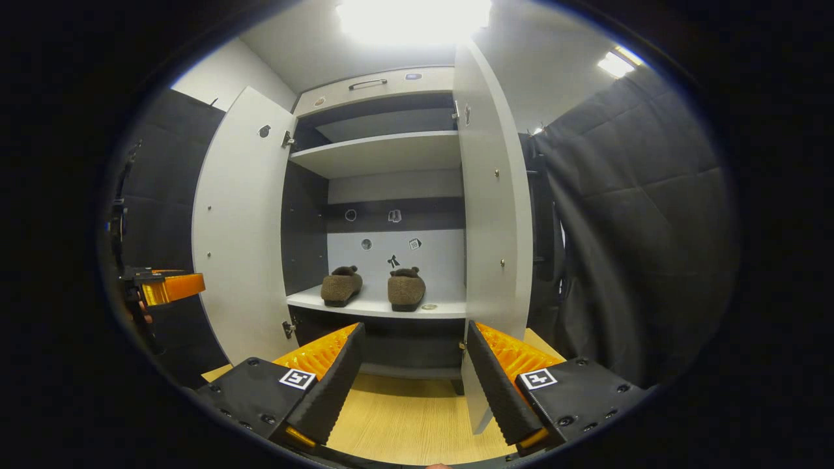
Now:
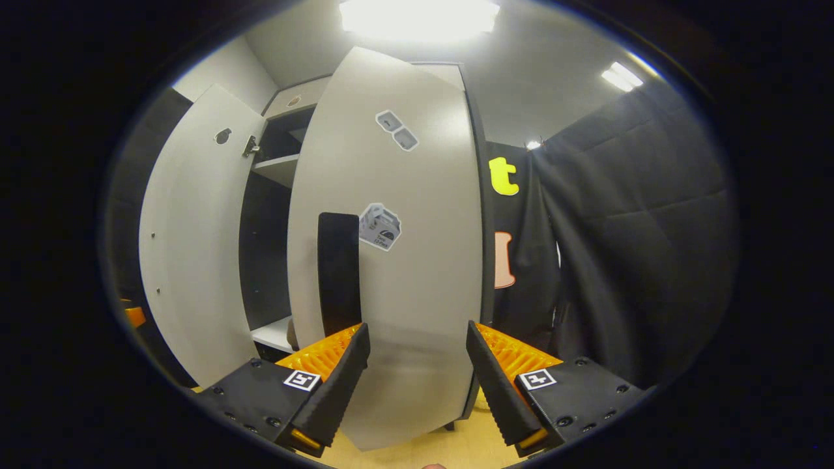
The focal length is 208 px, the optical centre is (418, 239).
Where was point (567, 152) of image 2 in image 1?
[566, 136]
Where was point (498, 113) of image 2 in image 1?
hidden
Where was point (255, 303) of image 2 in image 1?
[292, 272]
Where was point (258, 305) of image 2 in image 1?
[295, 273]
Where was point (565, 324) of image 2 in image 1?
[570, 298]
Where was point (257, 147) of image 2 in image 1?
[292, 140]
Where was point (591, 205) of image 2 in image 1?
[589, 184]
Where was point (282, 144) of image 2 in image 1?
[311, 137]
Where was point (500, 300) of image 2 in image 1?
hidden
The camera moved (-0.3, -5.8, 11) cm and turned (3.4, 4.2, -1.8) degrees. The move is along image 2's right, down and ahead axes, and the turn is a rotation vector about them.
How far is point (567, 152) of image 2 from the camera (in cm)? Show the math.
Match in image 1: (566, 136)
Lens distortion: too large to triangulate
Estimated depth ≈ 80.8 cm
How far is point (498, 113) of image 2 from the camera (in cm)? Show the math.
Match in image 1: hidden, so can't triangulate
Estimated depth ≈ 111.1 cm
